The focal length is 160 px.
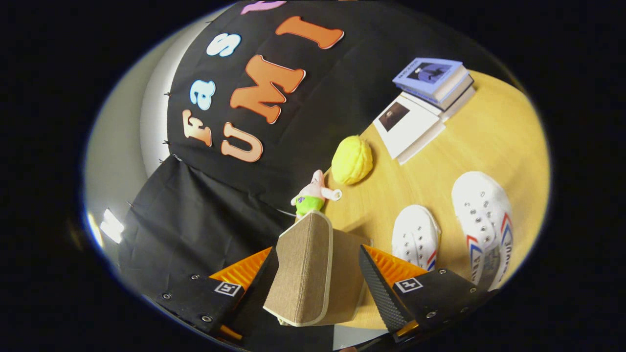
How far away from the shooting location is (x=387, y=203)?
0.356 metres

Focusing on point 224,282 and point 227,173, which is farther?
point 227,173

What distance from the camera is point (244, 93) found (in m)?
0.623

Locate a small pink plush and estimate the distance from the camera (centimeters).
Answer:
(315, 195), 60.9 centimeters

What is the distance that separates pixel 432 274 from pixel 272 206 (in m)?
1.341

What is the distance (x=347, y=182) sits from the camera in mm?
490

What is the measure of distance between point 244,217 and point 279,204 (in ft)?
1.075

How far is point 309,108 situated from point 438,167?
611mm

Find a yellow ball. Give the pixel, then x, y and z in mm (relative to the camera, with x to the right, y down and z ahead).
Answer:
[352,160], at (99, -72, 445)

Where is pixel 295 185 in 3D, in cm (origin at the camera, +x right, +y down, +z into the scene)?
(-15.2, 1.9, 109.0)

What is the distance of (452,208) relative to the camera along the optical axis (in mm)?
196

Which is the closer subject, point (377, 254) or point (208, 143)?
point (377, 254)

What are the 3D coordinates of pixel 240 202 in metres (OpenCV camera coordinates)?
(-0.573, 0.171, 1.091)

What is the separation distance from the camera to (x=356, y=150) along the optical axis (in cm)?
44.6

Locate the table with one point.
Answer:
(469, 146)

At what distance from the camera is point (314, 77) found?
54.2cm

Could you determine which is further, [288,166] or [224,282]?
[288,166]

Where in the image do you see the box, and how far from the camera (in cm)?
(305, 274), 20.1 cm

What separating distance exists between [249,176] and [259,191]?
0.179 m

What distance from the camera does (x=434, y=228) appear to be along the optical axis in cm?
18.4

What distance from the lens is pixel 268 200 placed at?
1254 millimetres
